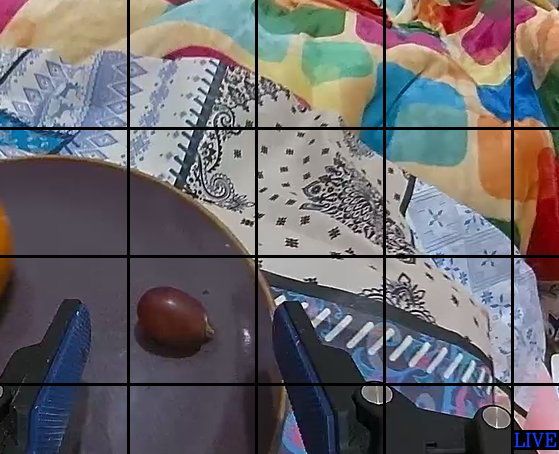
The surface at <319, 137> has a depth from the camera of three hundred twenty-one millimetres.
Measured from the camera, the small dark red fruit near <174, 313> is one hundred forty-five millimetres away.
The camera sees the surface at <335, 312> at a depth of one hundred seventy-eight millimetres.
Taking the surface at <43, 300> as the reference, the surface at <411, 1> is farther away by six hundred forty-two millimetres.
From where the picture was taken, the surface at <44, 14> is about three hundred seventy-one millimetres away.
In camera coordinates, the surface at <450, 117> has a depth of four hundred thirteen millimetres.
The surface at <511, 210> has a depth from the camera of three hundred seventy-eight millimetres.
